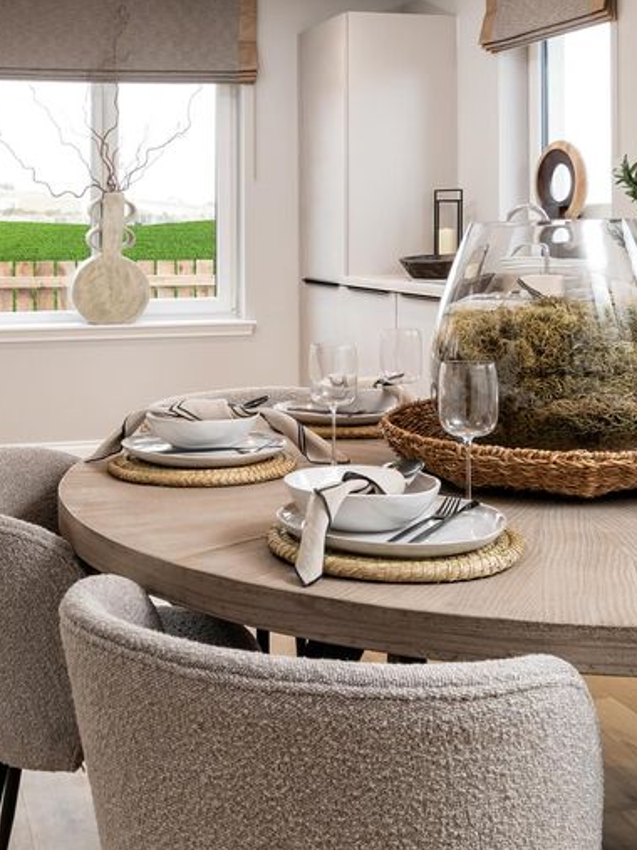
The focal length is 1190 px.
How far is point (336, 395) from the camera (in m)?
1.980
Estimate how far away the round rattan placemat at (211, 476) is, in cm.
180.9
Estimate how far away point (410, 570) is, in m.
1.314
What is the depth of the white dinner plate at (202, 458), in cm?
186.6
